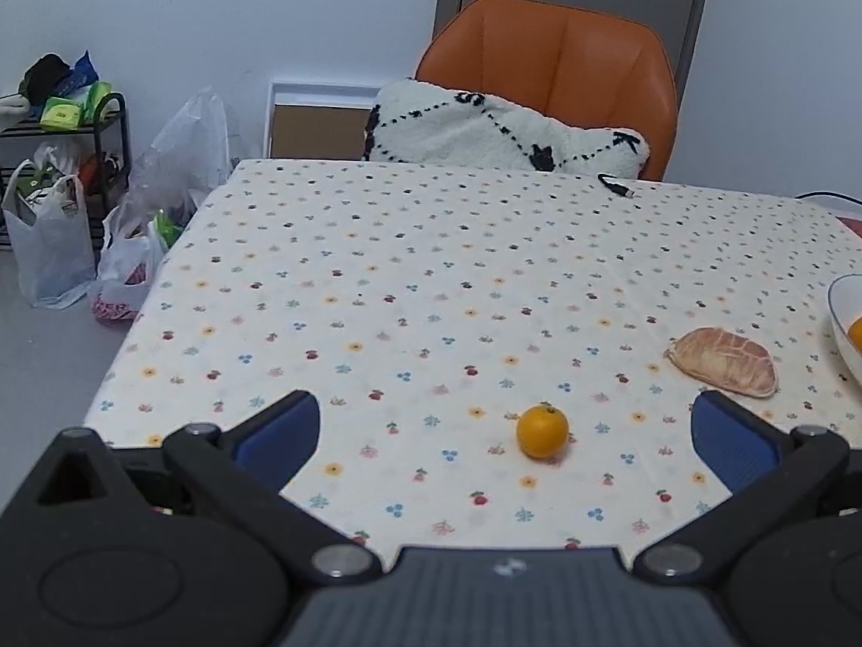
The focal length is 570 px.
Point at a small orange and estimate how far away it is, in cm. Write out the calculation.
Pixel: (542, 430)
Edge pixels: (520, 446), (565, 416)
Span in the image = √((565 - 520)² + (446 - 416)²) = 54 px
Physical span ≈ 2.6 cm
Depth = focal length · physical span / span in the image = 570 · 2.6 / 54 = 27.4 cm
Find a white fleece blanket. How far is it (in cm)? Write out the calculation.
Pixel: (419, 122)
Edge pixels: (369, 118), (644, 138)
Span in the image = √((644 - 369)² + (138 - 118)²) = 276 px
Physical span ≈ 47.0 cm
Depth = focal length · physical span / span in the image = 570 · 47.0 / 276 = 97.1 cm
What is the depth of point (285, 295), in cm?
34.2
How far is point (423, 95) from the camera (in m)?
0.921
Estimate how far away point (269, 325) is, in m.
0.312
